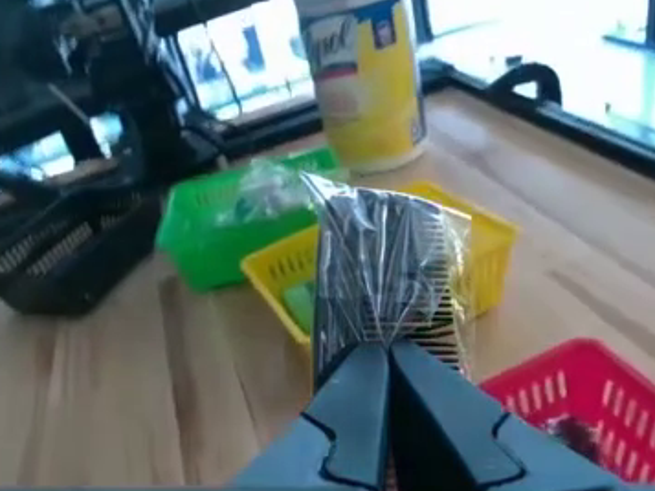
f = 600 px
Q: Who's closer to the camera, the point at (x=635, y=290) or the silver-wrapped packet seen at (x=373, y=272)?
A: silver-wrapped packet seen at (x=373, y=272)
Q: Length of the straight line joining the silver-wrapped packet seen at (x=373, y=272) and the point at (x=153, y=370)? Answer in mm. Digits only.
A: 357
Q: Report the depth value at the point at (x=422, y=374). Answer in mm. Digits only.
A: 87
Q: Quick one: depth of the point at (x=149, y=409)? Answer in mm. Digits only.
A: 395
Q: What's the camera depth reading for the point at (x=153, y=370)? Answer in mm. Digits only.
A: 430
